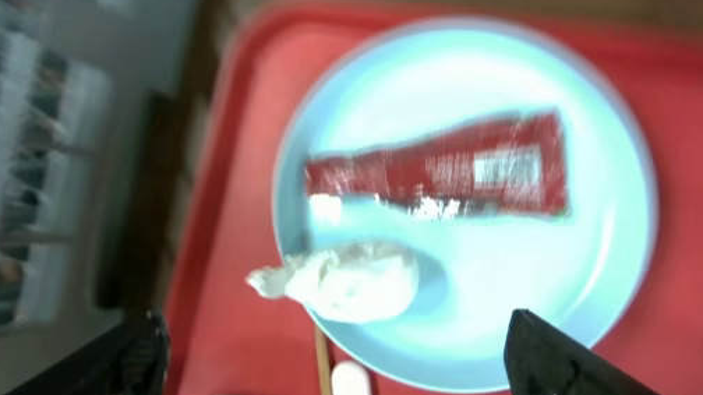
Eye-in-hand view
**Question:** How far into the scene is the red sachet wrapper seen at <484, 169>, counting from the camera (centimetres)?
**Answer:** It's 22.8 cm away.

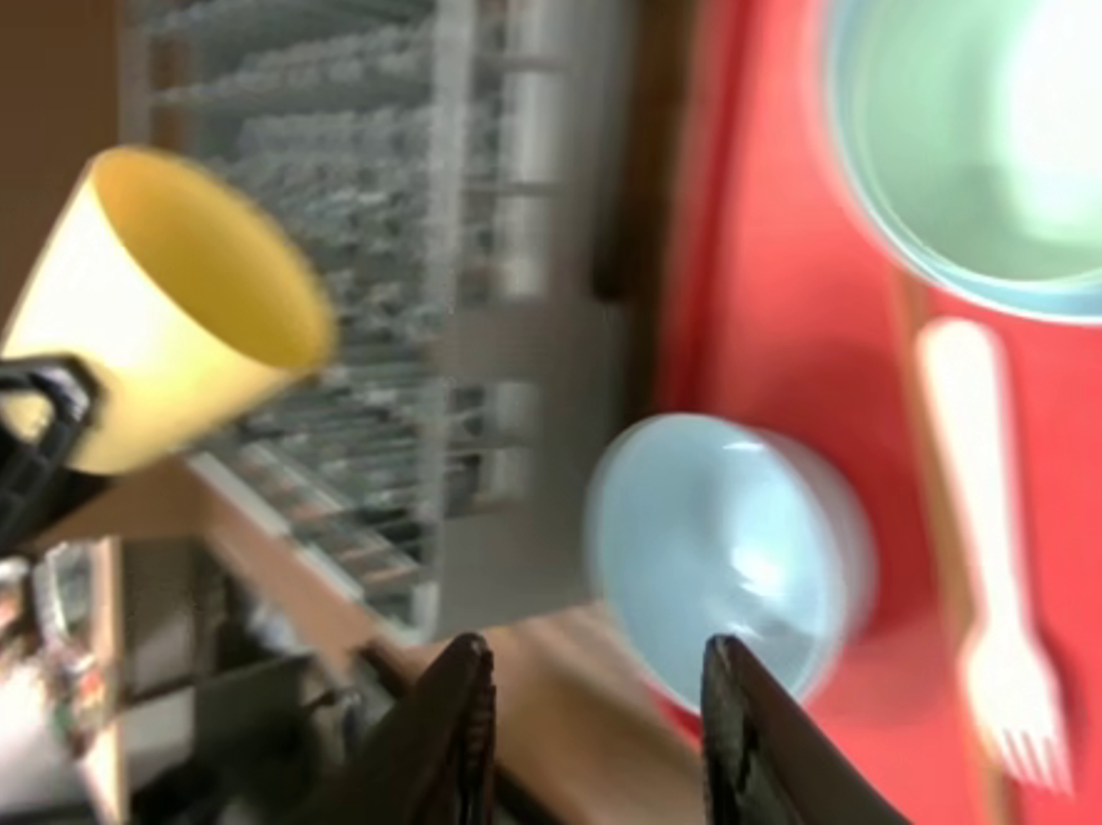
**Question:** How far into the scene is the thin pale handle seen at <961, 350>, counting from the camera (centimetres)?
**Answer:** It's 27.1 cm away.

